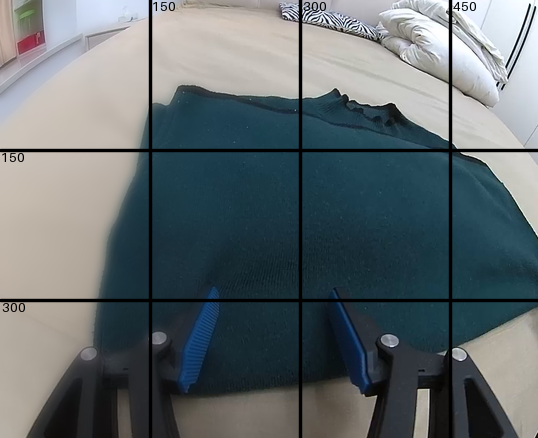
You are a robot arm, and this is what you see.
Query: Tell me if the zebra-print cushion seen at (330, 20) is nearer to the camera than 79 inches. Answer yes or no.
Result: yes
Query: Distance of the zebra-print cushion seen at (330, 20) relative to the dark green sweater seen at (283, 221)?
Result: 48.5 inches
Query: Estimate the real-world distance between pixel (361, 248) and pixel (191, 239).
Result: 3.6 inches
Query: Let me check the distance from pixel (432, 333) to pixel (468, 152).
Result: 14.9 inches
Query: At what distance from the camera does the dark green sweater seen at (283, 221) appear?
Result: 5.2 inches
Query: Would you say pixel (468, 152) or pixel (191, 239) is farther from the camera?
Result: pixel (468, 152)
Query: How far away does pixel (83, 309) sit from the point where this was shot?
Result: 3.9 inches
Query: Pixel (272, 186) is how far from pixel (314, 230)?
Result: 1.4 inches
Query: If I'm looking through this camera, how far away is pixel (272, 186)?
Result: 5.7 inches
